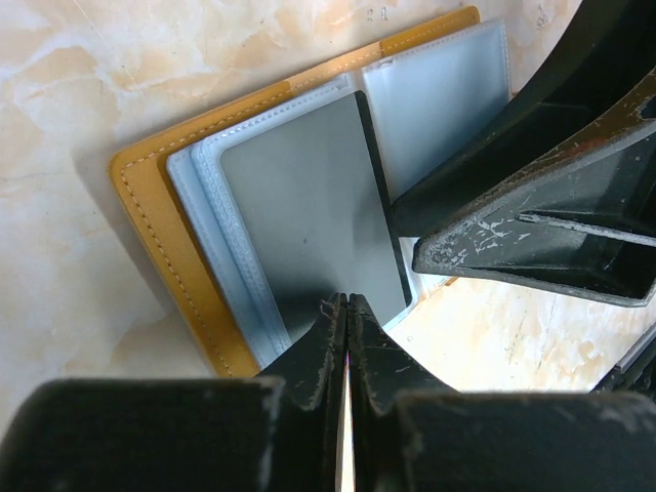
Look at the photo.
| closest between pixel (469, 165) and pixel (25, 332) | pixel (25, 332) |
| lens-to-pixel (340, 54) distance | 6 inches |
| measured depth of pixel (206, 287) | 5 inches |
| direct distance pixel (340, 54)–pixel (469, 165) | 2 inches |
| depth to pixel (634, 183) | 5 inches |
